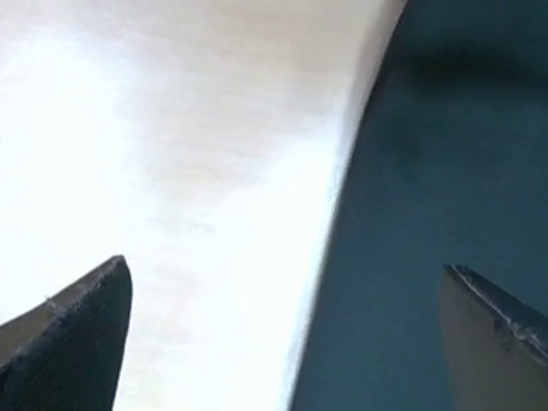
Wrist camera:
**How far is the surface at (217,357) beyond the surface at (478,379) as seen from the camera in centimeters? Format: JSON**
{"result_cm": 14.0}

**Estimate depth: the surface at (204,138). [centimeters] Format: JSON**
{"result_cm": 22.1}

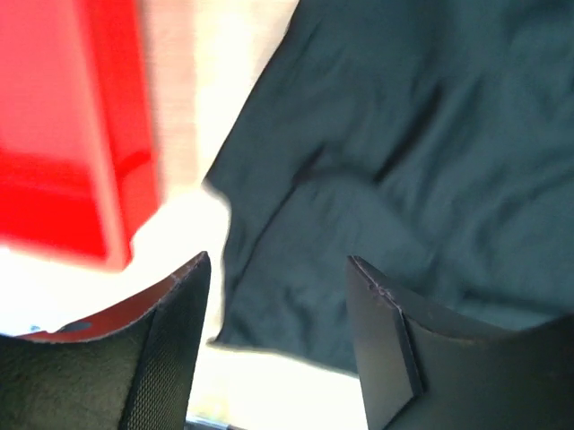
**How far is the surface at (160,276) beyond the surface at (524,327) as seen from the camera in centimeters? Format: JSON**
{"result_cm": 7.8}

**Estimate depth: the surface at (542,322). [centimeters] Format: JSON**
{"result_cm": 27.4}

